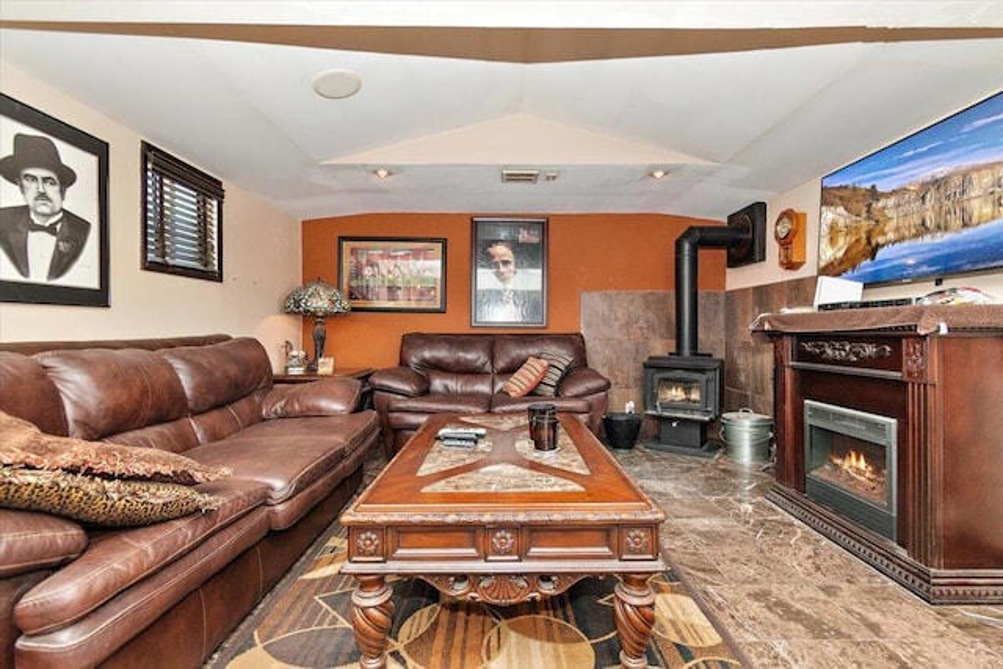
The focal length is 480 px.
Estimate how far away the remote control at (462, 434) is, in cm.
214.2
